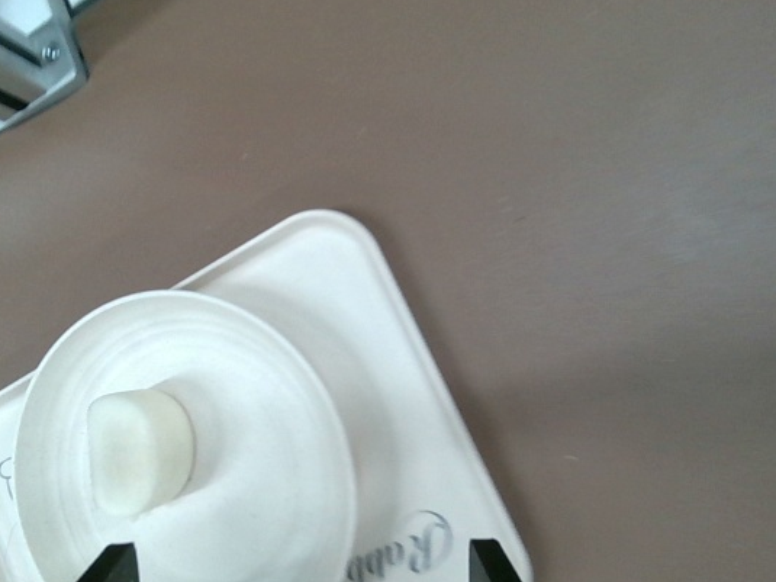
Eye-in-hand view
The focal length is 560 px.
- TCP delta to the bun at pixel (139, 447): 0.082 m to the left, 0.001 m up, 0.098 m forward
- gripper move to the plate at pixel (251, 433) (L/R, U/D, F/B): 0.034 m to the left, 0.000 m up, 0.128 m forward
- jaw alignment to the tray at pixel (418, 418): 0.048 m to the right, 0.014 m up
